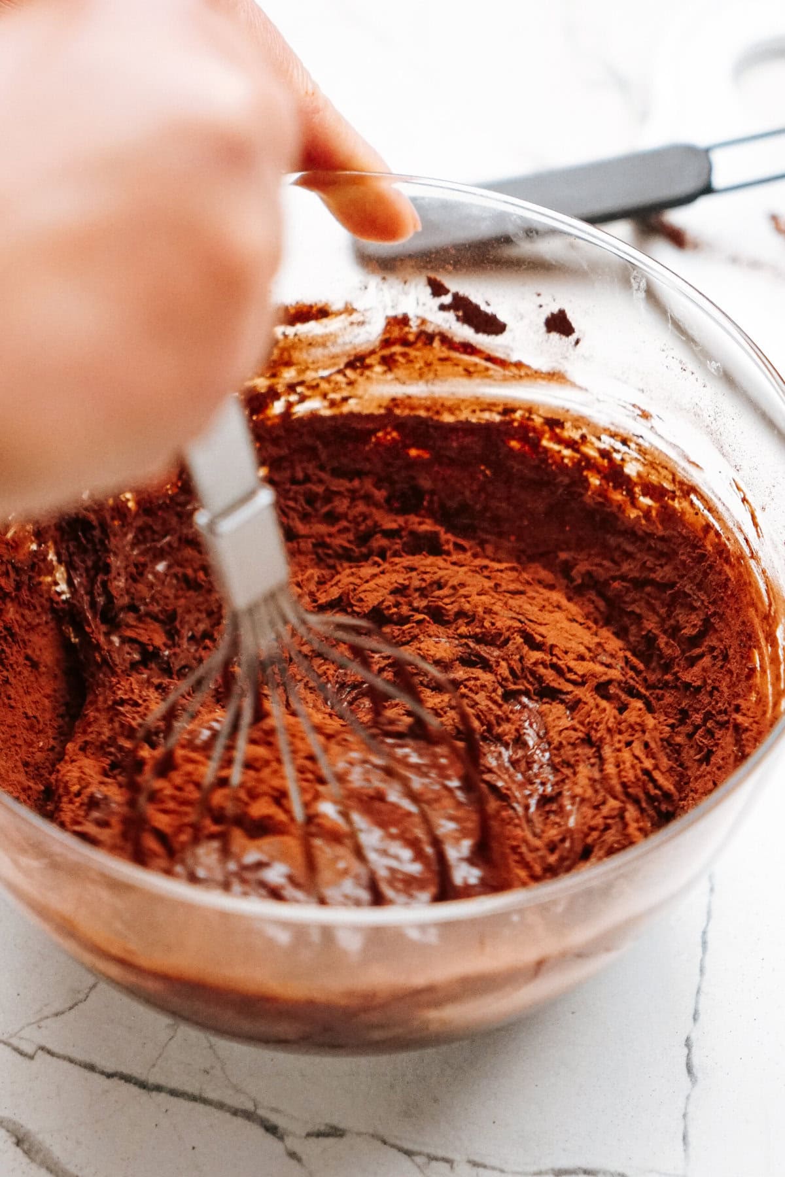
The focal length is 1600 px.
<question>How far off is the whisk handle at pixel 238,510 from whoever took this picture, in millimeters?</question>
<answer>I'd estimate 374 millimeters.</answer>
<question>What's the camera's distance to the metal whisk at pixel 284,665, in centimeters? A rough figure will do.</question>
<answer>45 centimeters or so.</answer>
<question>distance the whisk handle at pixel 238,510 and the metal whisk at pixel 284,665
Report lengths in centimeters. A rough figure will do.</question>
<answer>The distance is about 8 centimeters.</answer>
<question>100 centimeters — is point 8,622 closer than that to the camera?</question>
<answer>Yes</answer>
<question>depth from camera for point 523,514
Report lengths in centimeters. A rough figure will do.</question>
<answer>The camera is 53 centimeters from point 523,514.</answer>
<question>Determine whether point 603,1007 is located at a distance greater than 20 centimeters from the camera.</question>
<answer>Yes</answer>
